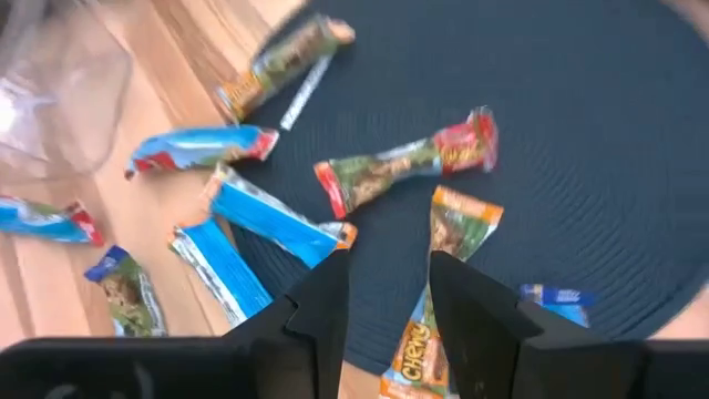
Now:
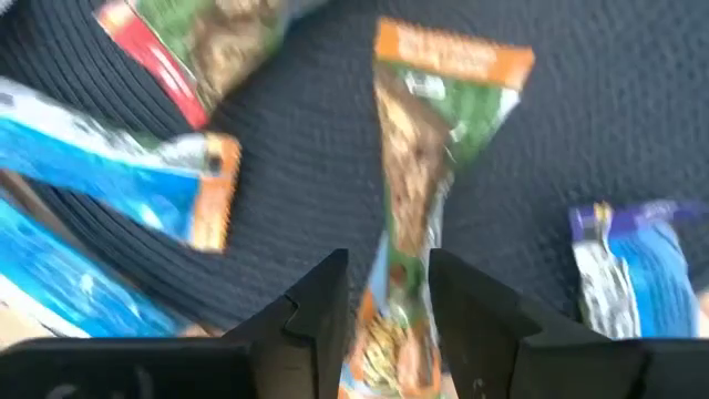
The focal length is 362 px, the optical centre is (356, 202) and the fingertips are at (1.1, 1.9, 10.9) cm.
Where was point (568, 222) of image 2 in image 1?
[520, 291]
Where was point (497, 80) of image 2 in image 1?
[486, 219]
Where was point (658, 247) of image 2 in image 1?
[574, 317]
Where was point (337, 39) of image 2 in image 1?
[415, 194]
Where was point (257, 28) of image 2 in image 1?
[382, 180]
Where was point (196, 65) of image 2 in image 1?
[351, 192]
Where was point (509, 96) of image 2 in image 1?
[490, 228]
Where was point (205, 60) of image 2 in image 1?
[356, 190]
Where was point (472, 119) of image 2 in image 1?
[472, 234]
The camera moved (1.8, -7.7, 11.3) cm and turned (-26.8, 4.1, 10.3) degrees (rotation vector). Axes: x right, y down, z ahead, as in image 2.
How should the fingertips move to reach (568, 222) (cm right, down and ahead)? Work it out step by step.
In image 1: (520, 291)
Lens distortion: small
Corrected for the turn = (520, 291) rotated by (26.8, -4.1, -10.3) degrees = (489, 91)
Disparity in y = 91 − 222 = -131 px
Pixels from centre = 91 − 202 = -111 px
Depth = (focal length × move down − pixels from centre × move ahead) ÷ disparity = (362 × (-7.7) − (-111) × 11.3) ÷ (-131) = (-2787.4 − (-1254.3)) ÷ (-131) = -1533.1 ÷ (-131) = 11.7 cm
Right of the camera = (x − centre x) × depth ÷ focal length = (568 − 356) × 11.7 ÷ 362 = 6.9 cm
Down from the camera = (y − centre y) × depth ÷ focal length = (222 − 202) × 11.7 ÷ 362 = 0.6 cm
From the fingertips = (right, down, depth) − fingertips = (6.9, 0.6, 11.7) − (1.1, 1.9, 10.9) = (5.8, -1.3, 0.8) cm
If I closed now, would that point be between the fingertips? no
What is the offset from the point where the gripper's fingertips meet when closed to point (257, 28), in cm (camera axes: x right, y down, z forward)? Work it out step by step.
In image 1: (382, 180)
Lens distortion: small
Corrected for the turn = (382, 180) rotated by (26.8, -4.1, -10.3) degrees = (336, -11)
Disparity in x = 336 − 257 = 79 px
Pixels from centre = 336 − 356 = -20 px
Depth = (focal length × move right − pixels from centre × move ahead) ÷ disparity = (362 × 1.8 − (-20) × 11.3) ÷ 79 = (651.6 − (-226)) ÷ 79 = 877.6 ÷ 79 = 11.1 cm
Right of the camera = (x − centre x) × depth ÷ focal length = (257 − 356) × 11.1 ÷ 362 = -3.0 cm
Down from the camera = (y − centre y) × depth ÷ focal length = (28 − 202) × 11.1 ÷ 362 = -5.3 cm
From the fingertips = (right, down, depth) − fingertips = (-3.0, -5.3, 11.1) − (1.1, 1.9, 10.9) = (-4.1, -7.2, 0.2) cm
If I closed now, would that point be between the fingertips? no
